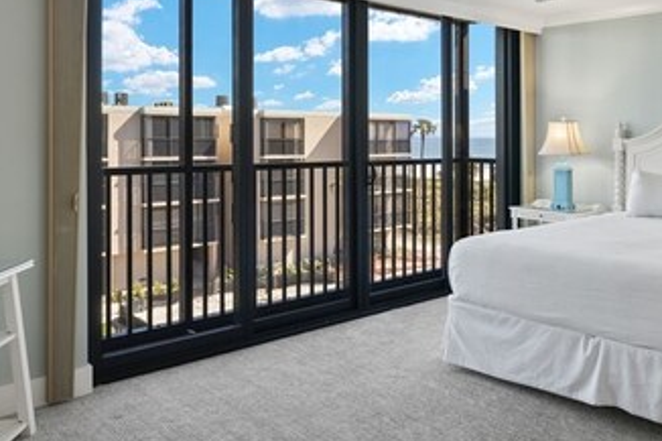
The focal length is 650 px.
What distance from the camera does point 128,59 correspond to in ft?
12.7

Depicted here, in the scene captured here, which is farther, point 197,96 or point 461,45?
point 461,45

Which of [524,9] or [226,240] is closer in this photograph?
[226,240]

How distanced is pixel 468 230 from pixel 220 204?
2.25 m

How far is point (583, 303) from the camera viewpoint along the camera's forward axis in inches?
116

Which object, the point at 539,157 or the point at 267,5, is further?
the point at 539,157

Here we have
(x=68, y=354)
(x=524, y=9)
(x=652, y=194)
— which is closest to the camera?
(x=68, y=354)

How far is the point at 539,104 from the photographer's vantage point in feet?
18.8

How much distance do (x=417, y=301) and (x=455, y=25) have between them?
7.62 ft

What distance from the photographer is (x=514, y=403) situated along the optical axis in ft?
10.5

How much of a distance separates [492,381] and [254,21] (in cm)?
264

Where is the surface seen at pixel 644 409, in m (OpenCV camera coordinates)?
(1.37, 0.83, 2.74)

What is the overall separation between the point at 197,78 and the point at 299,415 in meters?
2.08

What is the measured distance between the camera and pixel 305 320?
182 inches

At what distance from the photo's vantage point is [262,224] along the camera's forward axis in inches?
189

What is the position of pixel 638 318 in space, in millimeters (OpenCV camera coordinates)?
(1354, 437, 2731)

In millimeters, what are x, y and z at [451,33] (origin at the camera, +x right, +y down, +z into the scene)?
(1010, -1573, 5251)

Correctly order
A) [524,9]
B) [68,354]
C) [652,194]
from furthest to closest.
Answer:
[524,9] → [652,194] → [68,354]

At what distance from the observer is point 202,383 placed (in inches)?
148

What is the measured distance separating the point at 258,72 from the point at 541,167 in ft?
9.36

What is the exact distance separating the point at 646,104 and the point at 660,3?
81 centimetres

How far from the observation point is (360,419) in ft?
10.3

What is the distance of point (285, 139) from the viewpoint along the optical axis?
4.67 m
